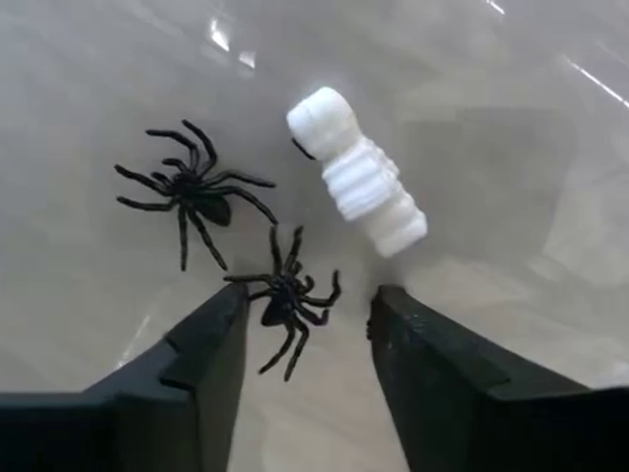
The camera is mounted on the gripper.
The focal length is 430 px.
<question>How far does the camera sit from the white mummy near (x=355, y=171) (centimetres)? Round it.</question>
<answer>The white mummy near (x=355, y=171) has a depth from the camera of 8 cm.</answer>
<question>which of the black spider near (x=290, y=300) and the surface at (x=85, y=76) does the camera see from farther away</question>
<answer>Of the black spider near (x=290, y=300) and the surface at (x=85, y=76), the camera is farther from the black spider near (x=290, y=300).</answer>
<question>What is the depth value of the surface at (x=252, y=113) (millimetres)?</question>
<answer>The surface at (x=252, y=113) is at a depth of 79 mm.</answer>
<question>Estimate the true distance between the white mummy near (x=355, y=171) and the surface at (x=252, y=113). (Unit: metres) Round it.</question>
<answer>A string stretched from the white mummy near (x=355, y=171) to the surface at (x=252, y=113) would measure 0.02 m.</answer>
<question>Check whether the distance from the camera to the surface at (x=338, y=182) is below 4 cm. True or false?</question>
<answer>false</answer>
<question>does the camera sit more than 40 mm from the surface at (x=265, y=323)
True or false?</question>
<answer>true</answer>
